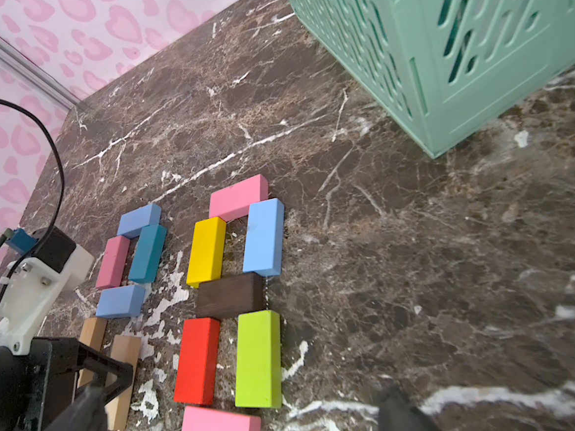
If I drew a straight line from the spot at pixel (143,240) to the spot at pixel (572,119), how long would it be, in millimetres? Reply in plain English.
The straight-line distance between the spot at pixel (143,240) and the spot at pixel (572,119) is 367 mm.

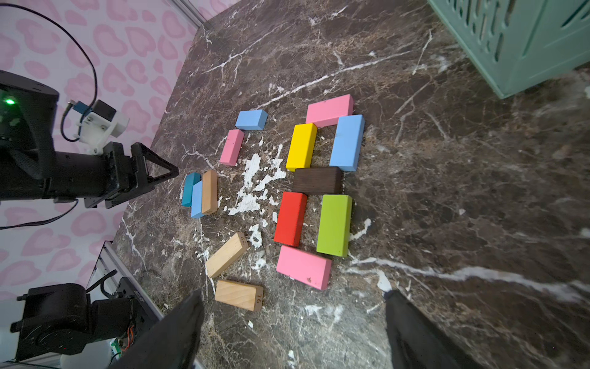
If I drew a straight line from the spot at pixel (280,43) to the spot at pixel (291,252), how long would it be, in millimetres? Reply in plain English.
The straight-line distance between the spot at pixel (280,43) and the spot at pixel (291,252) is 366 mm.

